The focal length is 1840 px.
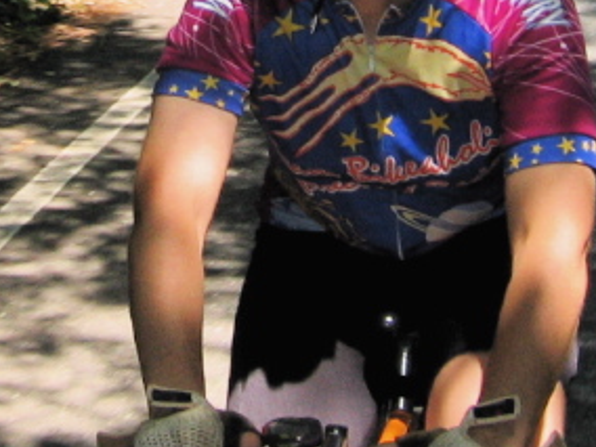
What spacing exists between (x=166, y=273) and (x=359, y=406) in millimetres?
417

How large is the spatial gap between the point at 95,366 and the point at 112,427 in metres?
0.47

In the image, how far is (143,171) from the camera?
2891mm

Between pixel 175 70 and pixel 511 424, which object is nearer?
pixel 511 424

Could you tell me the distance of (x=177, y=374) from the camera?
2.65m

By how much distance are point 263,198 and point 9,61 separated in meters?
6.25

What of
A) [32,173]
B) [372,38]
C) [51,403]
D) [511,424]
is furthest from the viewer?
[32,173]

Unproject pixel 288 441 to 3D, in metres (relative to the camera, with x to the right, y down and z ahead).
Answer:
(-0.01, 0.28, 2.41)

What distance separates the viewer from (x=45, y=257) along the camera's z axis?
6.49m

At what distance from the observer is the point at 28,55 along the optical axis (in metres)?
9.36

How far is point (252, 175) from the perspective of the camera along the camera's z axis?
23.8ft

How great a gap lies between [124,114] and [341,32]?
17.6ft

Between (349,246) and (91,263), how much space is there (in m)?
3.46

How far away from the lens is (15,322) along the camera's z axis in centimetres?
592

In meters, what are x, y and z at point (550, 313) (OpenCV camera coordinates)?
(0.36, 0.13, 2.61)

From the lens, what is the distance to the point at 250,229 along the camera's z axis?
674 cm

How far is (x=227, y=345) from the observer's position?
5.63m

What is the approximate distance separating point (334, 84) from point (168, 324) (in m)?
0.50

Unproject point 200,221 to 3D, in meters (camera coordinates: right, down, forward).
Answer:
(-0.15, 0.00, 2.84)

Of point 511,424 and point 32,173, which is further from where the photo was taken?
point 32,173

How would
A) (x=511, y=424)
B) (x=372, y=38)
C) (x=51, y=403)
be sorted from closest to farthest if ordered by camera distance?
(x=511, y=424) → (x=372, y=38) → (x=51, y=403)

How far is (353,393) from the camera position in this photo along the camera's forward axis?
295cm
